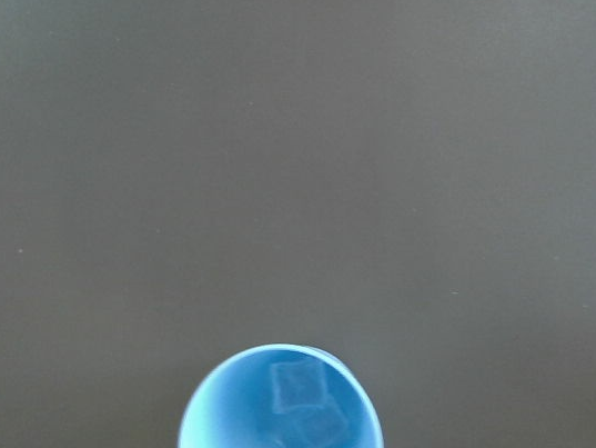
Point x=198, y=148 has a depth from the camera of 29.9 cm.
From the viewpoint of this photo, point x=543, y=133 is 27.4 cm away.
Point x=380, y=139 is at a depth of 28.6 cm.
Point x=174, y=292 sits 29.1 cm from the camera.
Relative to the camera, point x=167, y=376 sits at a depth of 28.5 cm.
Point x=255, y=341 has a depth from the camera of 28.2 cm.
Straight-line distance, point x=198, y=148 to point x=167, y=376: 12.9 cm.
